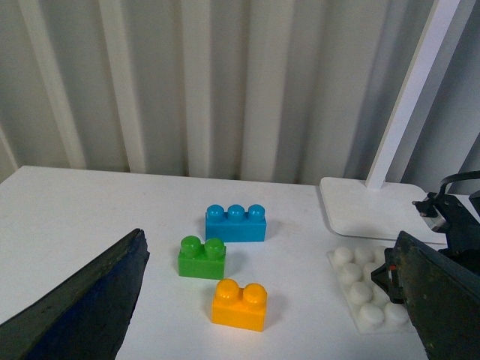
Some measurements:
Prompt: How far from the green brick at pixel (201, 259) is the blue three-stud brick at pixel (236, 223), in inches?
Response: approx 3.5 inches

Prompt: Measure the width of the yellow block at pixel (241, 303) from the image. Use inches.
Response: My estimate is 2.5 inches.

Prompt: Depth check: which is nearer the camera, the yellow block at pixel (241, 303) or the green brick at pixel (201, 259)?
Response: That's the yellow block.

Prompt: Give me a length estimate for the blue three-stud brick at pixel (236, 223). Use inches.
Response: About 3.8 inches, I think.

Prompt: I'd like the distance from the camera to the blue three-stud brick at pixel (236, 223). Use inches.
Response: Roughly 18.5 inches.

